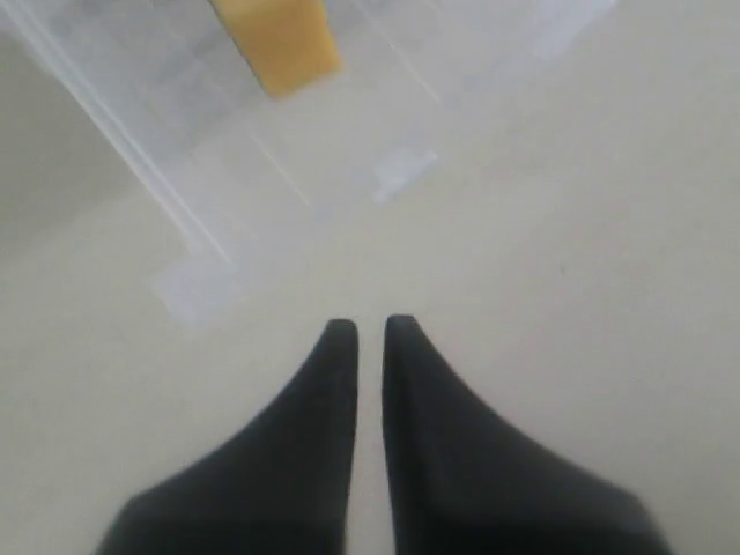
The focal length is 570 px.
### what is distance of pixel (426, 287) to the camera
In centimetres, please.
The depth is 36.5 centimetres.

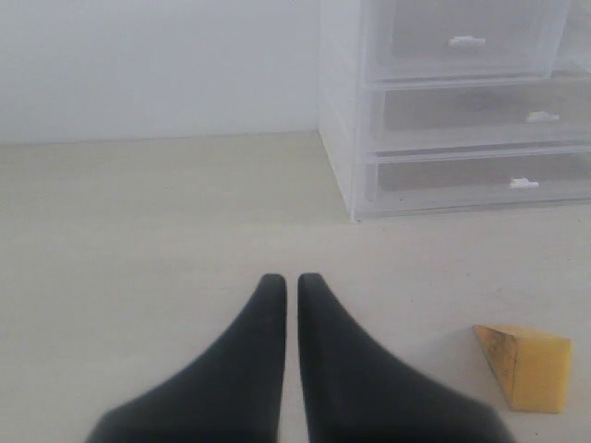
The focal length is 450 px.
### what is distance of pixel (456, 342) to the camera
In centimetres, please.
The depth is 34.9 centimetres.

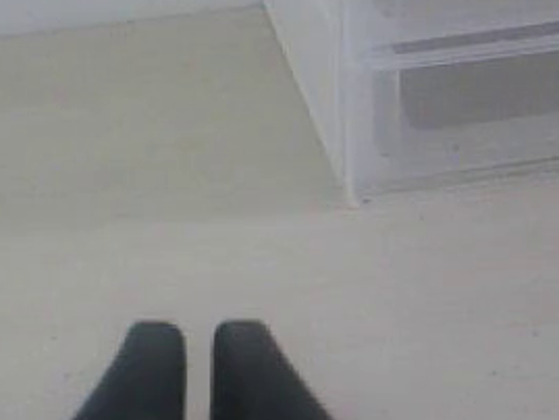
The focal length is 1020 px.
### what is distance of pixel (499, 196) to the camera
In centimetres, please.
The depth is 49.1 centimetres.

